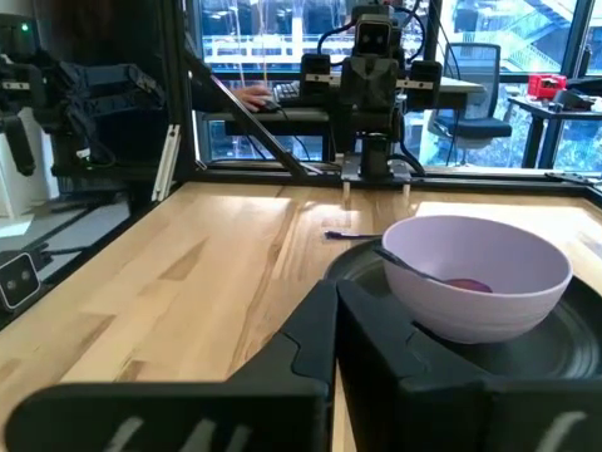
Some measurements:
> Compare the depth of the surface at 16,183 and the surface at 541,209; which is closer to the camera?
the surface at 541,209
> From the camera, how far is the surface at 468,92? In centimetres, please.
110.7 centimetres
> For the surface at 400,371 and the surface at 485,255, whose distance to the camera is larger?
the surface at 485,255
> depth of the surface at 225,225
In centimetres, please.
59.5 centimetres
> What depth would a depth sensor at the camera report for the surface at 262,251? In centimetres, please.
52.0 centimetres
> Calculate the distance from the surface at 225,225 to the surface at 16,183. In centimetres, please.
312.2 centimetres
